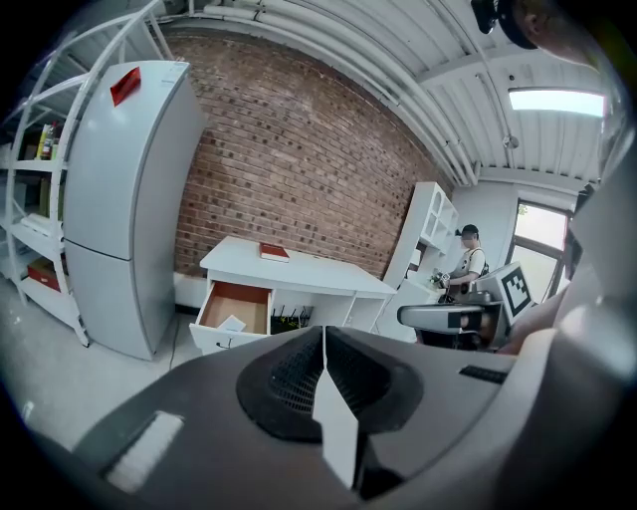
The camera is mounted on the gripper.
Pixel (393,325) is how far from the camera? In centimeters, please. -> About 153.3 cm.
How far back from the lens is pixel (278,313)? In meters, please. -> About 1.318 m.
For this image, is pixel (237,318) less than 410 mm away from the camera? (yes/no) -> No.
